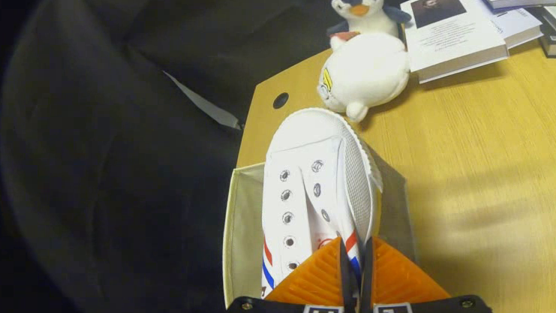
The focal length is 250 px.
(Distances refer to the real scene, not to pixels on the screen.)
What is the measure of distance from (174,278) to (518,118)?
3.189ft

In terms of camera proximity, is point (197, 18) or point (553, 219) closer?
point (553, 219)

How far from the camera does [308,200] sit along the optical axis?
15.6cm

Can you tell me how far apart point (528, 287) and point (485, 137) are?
0.26 meters

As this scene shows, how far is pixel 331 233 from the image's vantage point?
0.14 meters

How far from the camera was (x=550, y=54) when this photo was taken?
17.6cm

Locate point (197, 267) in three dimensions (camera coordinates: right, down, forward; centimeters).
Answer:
(-30.4, 42.0, 73.1)

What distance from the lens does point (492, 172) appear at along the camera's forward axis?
0.23 m

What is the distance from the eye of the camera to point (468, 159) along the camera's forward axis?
0.27m

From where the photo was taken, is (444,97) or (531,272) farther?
(444,97)

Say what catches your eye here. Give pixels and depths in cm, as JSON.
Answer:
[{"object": "white plush toy", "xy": [365, 75], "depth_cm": 35.5}, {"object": "penguin plush", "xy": [361, 7], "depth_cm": 34.4}, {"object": "storage box", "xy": [242, 225], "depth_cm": 32.1}, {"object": "wooden table", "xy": [545, 165], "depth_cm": 17.5}, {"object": "white canvas shoe", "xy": [314, 184], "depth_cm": 15.5}]

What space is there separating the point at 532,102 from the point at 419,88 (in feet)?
0.67

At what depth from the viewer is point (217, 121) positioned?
3.473ft

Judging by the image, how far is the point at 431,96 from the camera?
1.123ft

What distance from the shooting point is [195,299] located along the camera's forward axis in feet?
2.16

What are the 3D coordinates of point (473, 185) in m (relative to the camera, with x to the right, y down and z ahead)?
(0.253, 0.049, 0.250)

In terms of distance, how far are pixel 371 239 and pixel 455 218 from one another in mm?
222

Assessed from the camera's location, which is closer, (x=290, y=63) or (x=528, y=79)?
(x=528, y=79)
